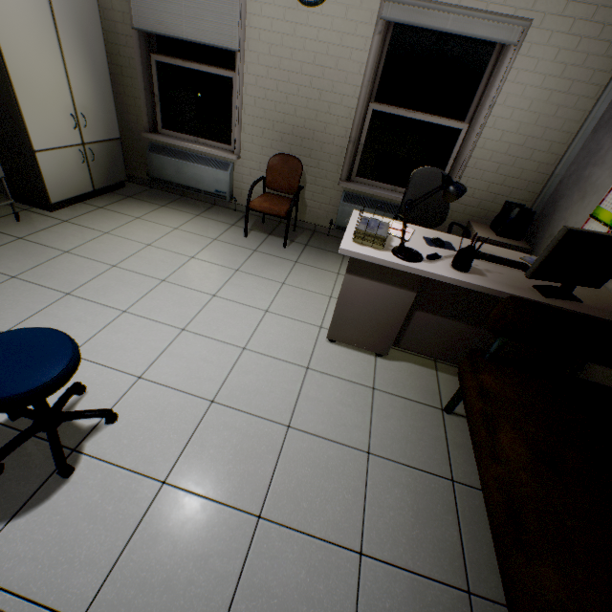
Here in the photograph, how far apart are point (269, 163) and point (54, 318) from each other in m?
2.73

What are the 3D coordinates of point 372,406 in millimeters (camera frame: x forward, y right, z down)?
(2094, 455, 690)

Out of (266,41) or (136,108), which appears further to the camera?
(136,108)

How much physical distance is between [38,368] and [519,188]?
14.6ft

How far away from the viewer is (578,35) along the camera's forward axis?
2719 mm

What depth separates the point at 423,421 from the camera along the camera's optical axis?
6.80ft

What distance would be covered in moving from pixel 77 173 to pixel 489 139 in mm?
4632

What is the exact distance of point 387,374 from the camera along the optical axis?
2.36 metres

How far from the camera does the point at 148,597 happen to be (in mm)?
1192

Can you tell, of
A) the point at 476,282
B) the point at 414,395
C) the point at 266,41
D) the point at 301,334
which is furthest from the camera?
the point at 266,41

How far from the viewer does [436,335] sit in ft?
7.45

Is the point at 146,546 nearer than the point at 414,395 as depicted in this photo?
Yes

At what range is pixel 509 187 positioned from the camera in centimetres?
348

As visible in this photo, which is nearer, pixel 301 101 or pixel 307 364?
pixel 307 364

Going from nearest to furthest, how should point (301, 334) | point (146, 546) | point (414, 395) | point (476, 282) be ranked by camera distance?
point (146, 546) → point (476, 282) → point (414, 395) → point (301, 334)

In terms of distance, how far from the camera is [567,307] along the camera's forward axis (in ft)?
6.08

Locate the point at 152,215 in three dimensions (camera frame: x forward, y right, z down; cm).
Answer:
(382, -191, -113)

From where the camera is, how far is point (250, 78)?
349 cm

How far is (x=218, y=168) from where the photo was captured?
404 cm

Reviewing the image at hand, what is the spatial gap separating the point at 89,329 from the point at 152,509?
1.39 m

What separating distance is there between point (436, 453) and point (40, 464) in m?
2.14

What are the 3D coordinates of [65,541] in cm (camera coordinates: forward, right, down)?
(128, -100, 98)

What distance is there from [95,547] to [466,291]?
2.36 meters
